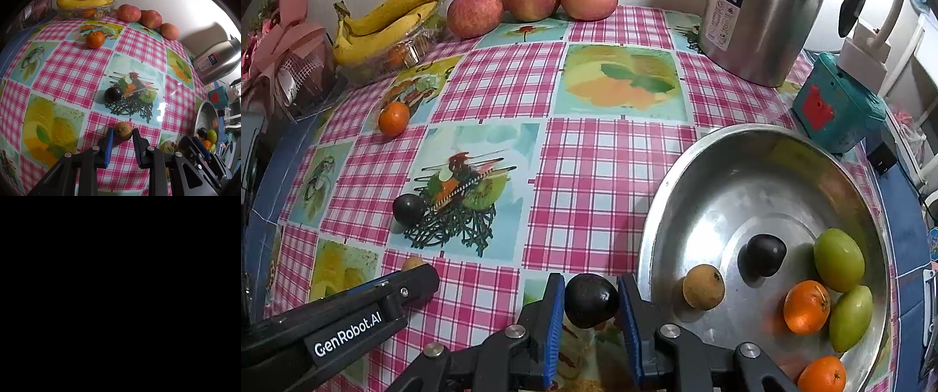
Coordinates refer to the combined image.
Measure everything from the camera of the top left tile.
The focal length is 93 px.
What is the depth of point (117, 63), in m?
0.157
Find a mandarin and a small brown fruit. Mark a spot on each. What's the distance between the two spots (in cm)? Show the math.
Mandarin: at (95, 39), depth ≈ 12.8 cm
Small brown fruit: at (123, 131), depth ≈ 11.4 cm
Offset in the image plane ≈ 15.8 cm
Depth offset = 12.8 - 11.4 = 1.4 cm
Straight-line distance = √(offset in the image plane² + depth offset²) = √(15.8² + 1.4²) = 15.9 cm
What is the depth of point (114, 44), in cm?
16.5
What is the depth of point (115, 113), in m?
0.139
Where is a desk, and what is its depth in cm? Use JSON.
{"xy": [72, 71], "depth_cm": 13.2}
